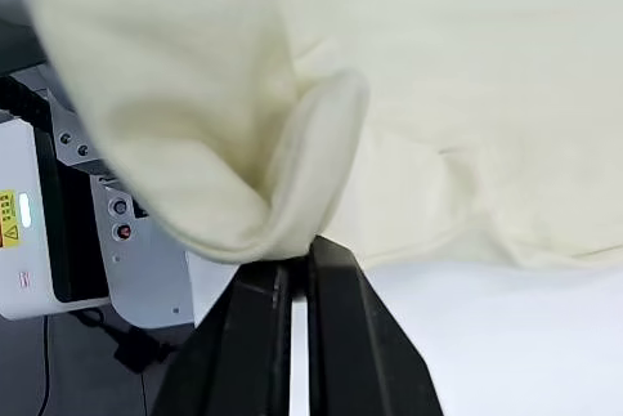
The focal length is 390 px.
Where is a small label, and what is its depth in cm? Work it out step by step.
Pixel: (1, 202)
Edge pixels: (1, 191), (7, 247)
Size in pixels = √((7 - 1)² + (247 - 191)²) = 56 px
True size ≈ 9.5 cm
Depth = focal length × true size / size in pixels = 390 × 9.5 / 56 = 66.2 cm
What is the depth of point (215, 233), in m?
0.07
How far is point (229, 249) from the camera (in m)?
0.07
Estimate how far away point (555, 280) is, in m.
0.18
